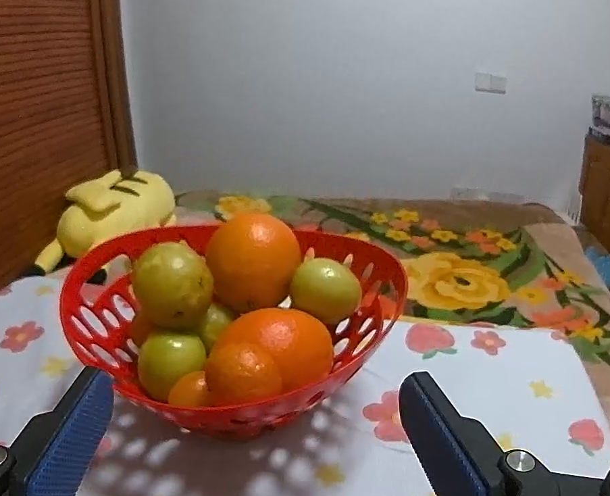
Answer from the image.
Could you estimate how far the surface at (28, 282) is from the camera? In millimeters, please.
455

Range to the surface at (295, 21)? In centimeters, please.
182.9

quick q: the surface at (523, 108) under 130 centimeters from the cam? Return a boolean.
false

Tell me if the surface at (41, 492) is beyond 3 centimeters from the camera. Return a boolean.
true

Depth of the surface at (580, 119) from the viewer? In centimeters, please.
176.3

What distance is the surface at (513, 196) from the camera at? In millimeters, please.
2027

